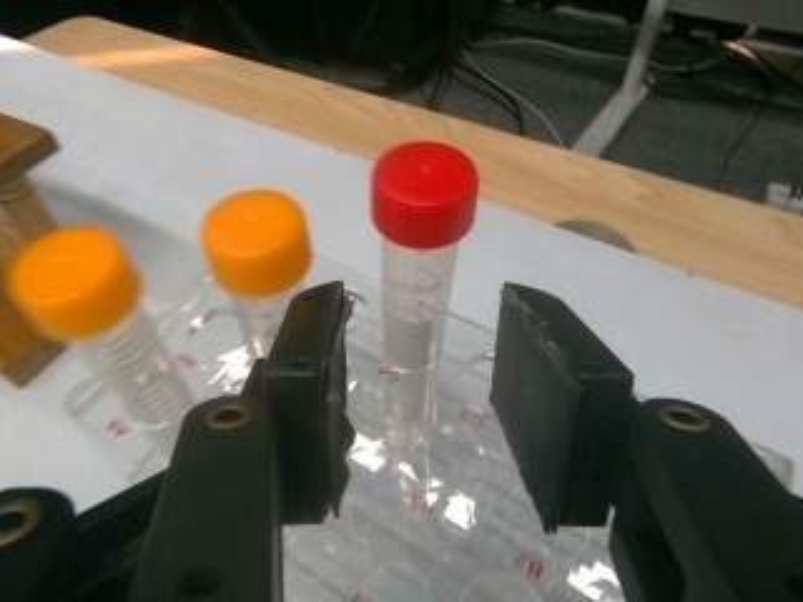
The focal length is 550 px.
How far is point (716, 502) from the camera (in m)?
0.054
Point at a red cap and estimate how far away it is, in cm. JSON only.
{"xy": [425, 179], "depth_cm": 10.3}
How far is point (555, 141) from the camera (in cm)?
140.8
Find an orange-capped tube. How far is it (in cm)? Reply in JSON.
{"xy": [257, 232], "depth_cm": 10.4}
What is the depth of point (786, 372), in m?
0.215
